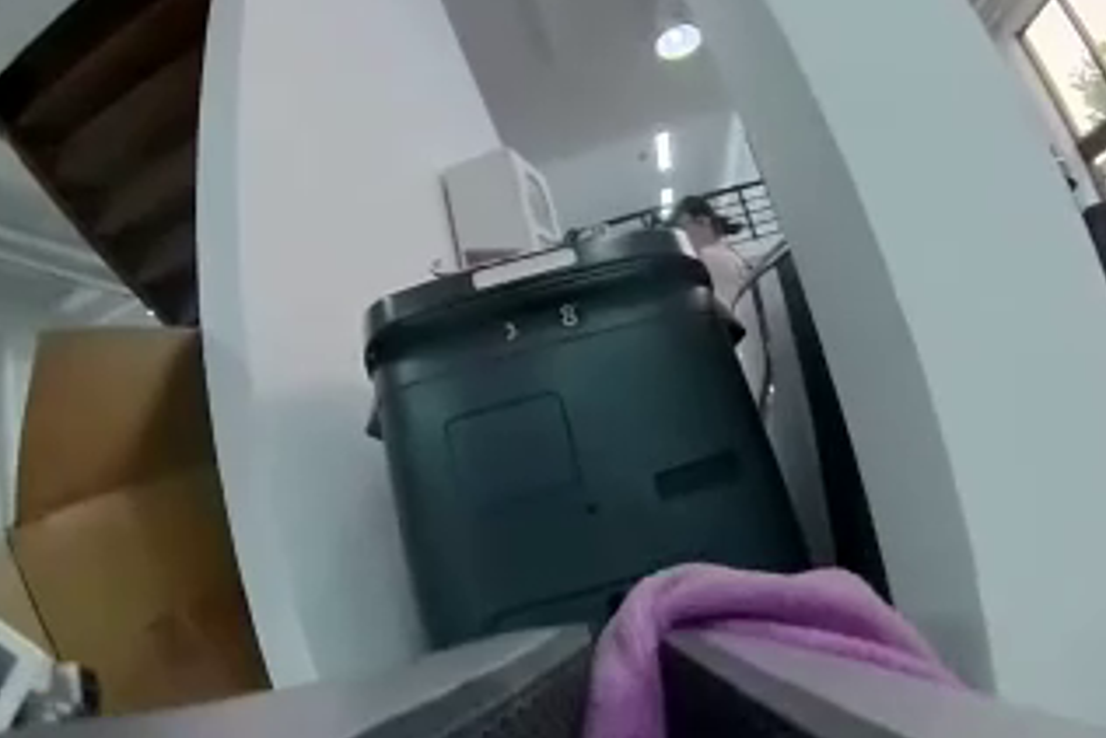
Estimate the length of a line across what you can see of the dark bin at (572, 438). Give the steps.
Actual size ≈ 50.3 cm
Edges: (394, 484), (746, 392)
Size in pixels = √((746 - 394)² + (484 - 392)²) = 364 px
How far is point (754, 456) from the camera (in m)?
0.705
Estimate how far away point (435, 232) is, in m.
1.649
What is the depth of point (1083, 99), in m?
4.326
